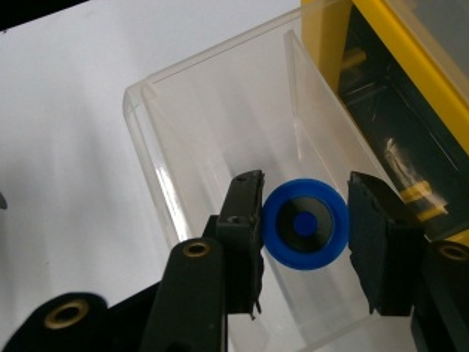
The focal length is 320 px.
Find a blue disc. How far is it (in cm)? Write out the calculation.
Position in the image: (305, 211)
Endpoints: (305, 179), (305, 269)
Size in pixels = 269 - 179 = 90 px
Real size ≈ 2.3 cm
Depth = focal length × real size / size in pixels = 320 × 2.3 / 90 = 8.2 cm
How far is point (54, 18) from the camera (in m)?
0.299
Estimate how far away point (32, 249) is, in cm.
22.2
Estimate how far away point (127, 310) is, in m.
0.061
